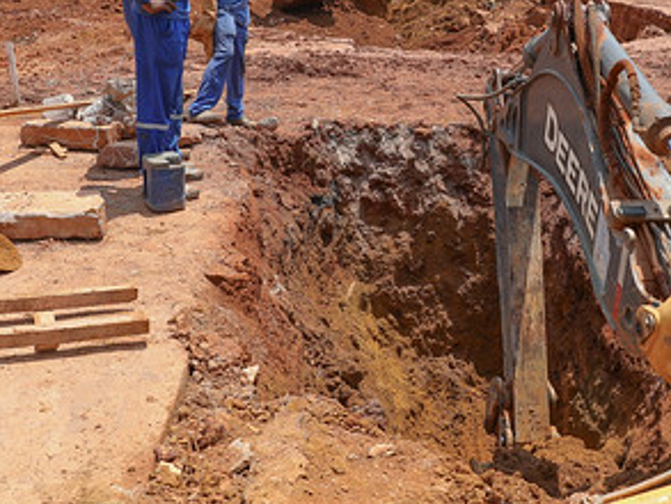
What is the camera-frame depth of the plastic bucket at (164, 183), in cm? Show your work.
Opposite edges: (164, 151), (164, 213)
Actual size across the line of sight ≈ 39.4 cm
Apparent size = 213 - 151 = 62 px
Focal length ≈ 980 px
Depth = focal length · actual size / apparent size = 980 · 39.4 / 62 = 622.8 cm
